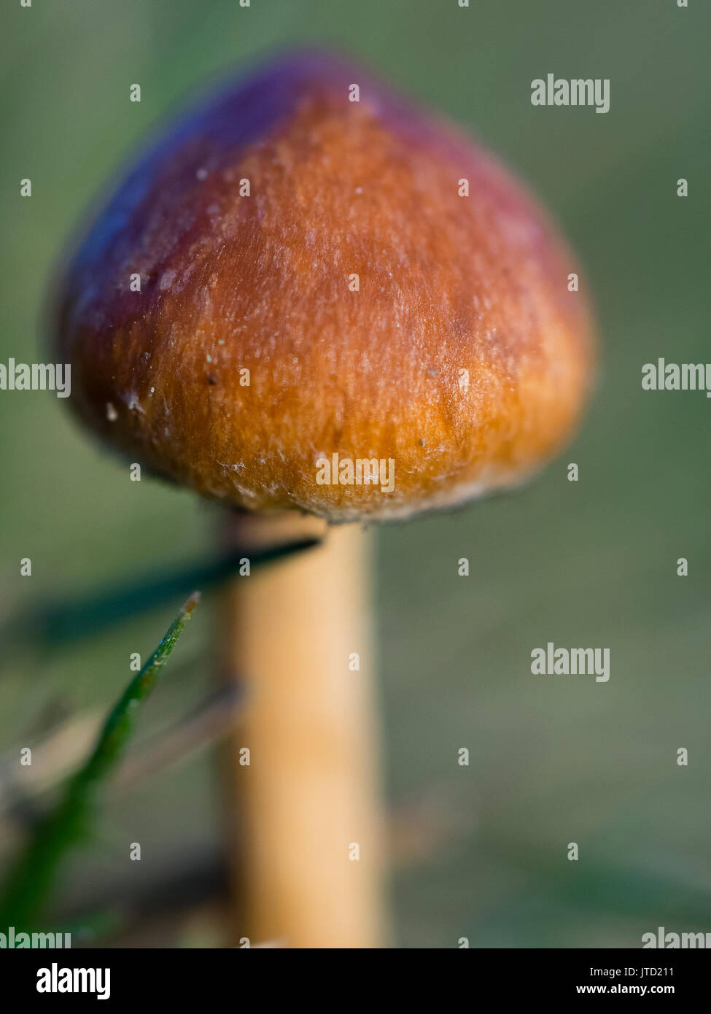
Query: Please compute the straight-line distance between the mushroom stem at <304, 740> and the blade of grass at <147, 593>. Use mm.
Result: Approximately 8 millimetres.
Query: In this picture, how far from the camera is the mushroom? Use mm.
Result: Somewhere near 28 millimetres.
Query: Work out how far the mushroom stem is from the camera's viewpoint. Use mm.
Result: About 39 millimetres from the camera.
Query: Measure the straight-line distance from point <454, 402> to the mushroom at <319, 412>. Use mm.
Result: That's roughly 3 millimetres.
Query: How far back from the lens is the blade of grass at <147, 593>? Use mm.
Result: About 35 millimetres.
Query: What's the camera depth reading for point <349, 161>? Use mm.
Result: Depth: 31 millimetres.
